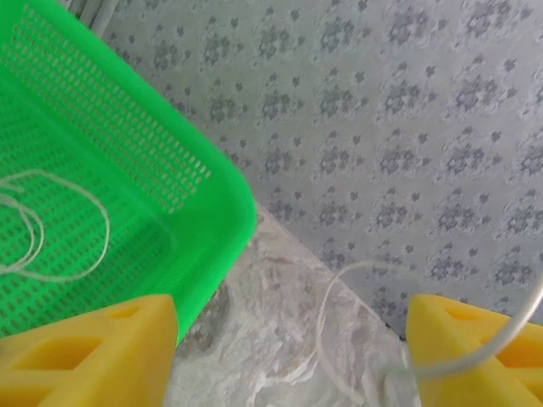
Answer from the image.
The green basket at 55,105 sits 0.402 m from the gripper's fingertips.
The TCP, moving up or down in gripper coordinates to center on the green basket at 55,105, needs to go 0.039 m down.
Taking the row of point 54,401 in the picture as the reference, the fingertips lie above it.
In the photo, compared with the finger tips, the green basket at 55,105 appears higher.
